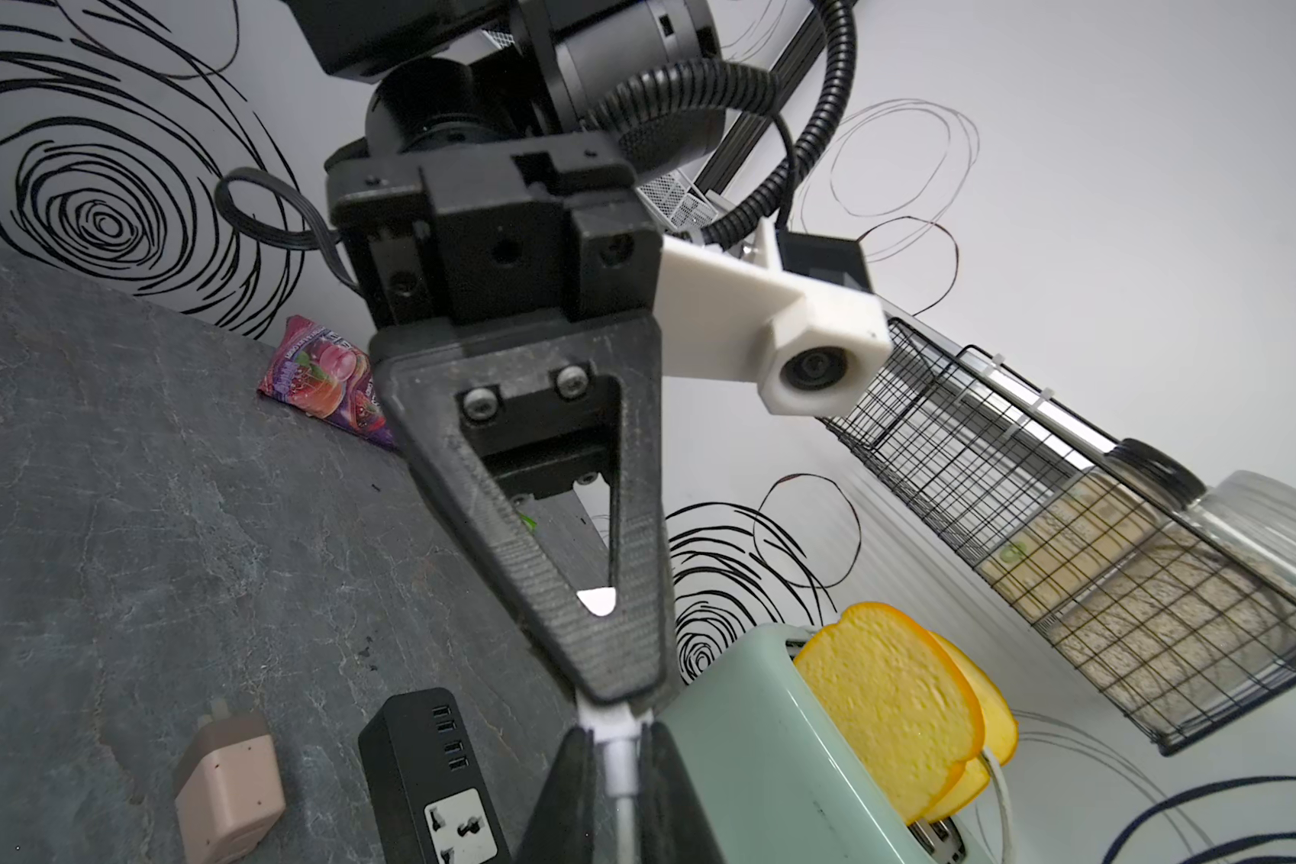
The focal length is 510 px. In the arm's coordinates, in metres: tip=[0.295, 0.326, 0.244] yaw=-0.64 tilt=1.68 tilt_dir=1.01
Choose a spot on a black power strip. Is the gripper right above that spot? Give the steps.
Black power strip: pixel (445, 850)
Going straight down, the gripper lands at: (620, 748)
Gap right in the image: about 0.037 m, ignoring height (the point only appears left of the landing spot because of the viewpoint)
Gap up in the image: about 0.111 m, ignoring height (the point only appears below the landing spot because of the viewpoint)
Image right, in the arm's axes = (cos(yaw), sin(yaw)) = (cos(-0.64), sin(-0.64)) = (0.802, -0.597)
Image up, in the arm's axes = (-sin(yaw), cos(yaw)) = (0.597, 0.802)
Move = gap right * image right + gap up * image up = 0.037 * (0.802, -0.597) + 0.111 * (0.597, 0.802) = (0.096, 0.067) m
New position = tip + move = (0.295, 0.326) + (0.096, 0.067) = (0.391, 0.393) m
Distance to move = sqrt(0.096^2 + 0.067^2) = 0.117 m
Lined up (within 0.02 m)? 0.117 >= 0.02, so no
